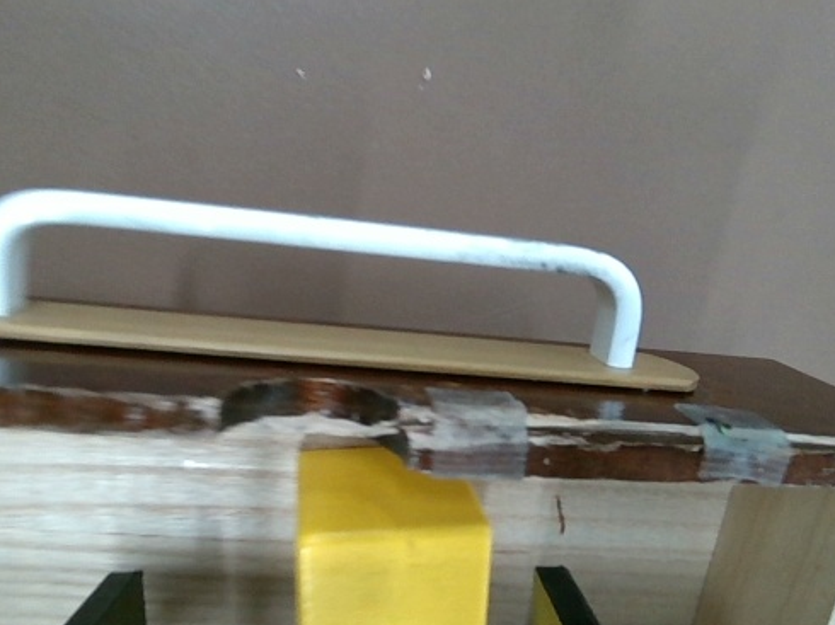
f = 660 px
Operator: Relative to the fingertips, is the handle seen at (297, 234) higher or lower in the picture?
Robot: higher
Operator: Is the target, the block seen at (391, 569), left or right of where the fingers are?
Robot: right
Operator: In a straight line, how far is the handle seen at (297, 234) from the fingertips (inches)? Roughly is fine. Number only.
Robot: 3
